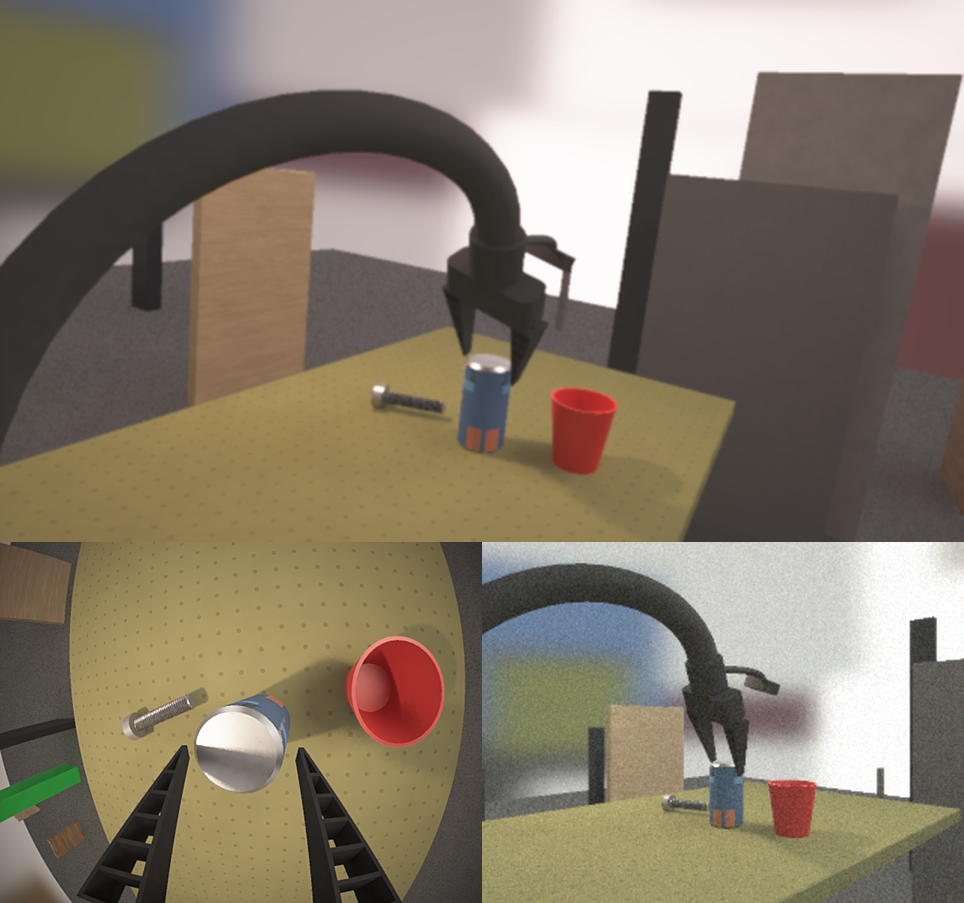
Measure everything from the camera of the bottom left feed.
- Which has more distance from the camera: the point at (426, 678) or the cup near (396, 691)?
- The cup near (396, 691)
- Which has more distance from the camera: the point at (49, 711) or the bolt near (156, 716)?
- The point at (49, 711)
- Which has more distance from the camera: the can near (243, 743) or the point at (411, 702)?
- The point at (411, 702)
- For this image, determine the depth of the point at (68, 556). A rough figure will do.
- 110 cm
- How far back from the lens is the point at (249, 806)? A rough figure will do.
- 29 cm
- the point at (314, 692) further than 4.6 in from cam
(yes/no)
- Yes
